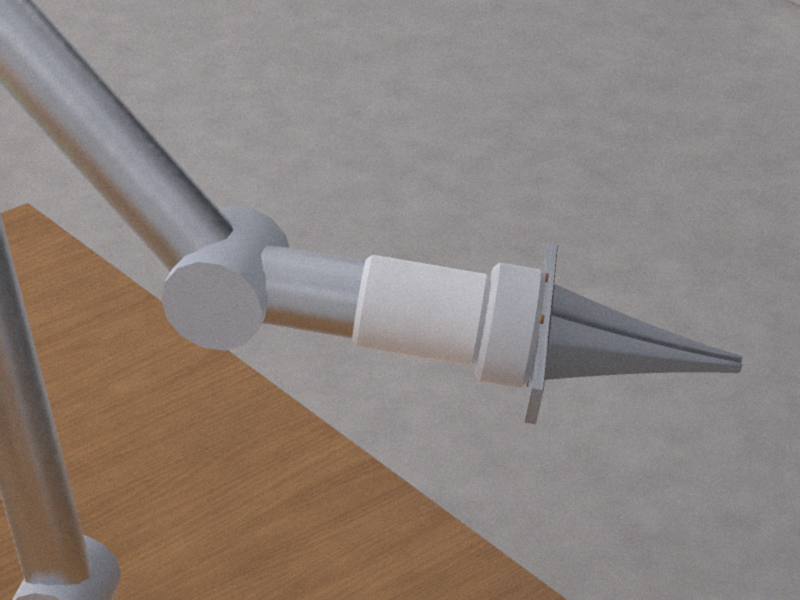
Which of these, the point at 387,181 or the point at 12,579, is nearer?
the point at 12,579

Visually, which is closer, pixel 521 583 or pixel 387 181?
pixel 521 583

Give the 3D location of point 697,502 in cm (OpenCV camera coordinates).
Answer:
(37.1, 25.3, 264.2)

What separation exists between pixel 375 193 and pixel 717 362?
2.194m

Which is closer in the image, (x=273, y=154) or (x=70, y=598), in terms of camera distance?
(x=70, y=598)

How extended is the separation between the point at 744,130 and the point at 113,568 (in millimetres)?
2314

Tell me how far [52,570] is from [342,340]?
167.6 cm

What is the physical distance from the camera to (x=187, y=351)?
5.601ft

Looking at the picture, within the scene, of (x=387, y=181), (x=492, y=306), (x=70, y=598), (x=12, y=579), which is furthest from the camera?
(x=387, y=181)

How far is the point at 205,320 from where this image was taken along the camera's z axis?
3.575 feet

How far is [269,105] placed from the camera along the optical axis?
351.3 centimetres

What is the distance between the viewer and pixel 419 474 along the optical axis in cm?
268.4

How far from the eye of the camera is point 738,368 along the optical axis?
1101 millimetres

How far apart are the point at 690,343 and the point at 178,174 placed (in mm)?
280

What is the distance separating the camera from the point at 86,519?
1.527 meters

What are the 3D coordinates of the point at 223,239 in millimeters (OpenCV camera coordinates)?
(-91, -31, 1089)

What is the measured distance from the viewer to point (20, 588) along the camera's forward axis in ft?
4.218

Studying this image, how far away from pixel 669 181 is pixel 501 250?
1.126 ft

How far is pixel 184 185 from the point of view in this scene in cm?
108.7

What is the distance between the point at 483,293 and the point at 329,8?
279.6cm

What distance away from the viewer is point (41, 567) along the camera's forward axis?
126.5 centimetres

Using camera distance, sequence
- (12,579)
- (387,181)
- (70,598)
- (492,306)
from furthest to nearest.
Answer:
(387,181) > (12,579) > (70,598) > (492,306)

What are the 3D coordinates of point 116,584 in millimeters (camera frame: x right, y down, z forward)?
(-176, 177, 1317)
